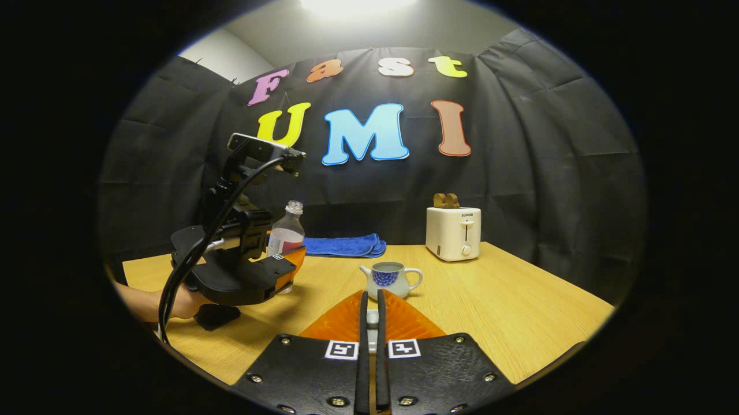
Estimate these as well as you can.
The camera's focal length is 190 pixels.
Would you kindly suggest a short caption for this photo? Robot gripper facing a tabletop breakfast scene
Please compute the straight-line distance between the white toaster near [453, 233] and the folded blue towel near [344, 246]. about 35.3 centimetres
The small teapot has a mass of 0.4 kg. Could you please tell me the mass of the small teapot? 0.4 kg
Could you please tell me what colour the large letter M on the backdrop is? The large letter M is light blue.
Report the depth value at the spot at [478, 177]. about 66.6 centimetres
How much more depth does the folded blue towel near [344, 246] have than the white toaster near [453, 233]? about 15.3 centimetres
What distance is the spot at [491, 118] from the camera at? about 62.9 centimetres
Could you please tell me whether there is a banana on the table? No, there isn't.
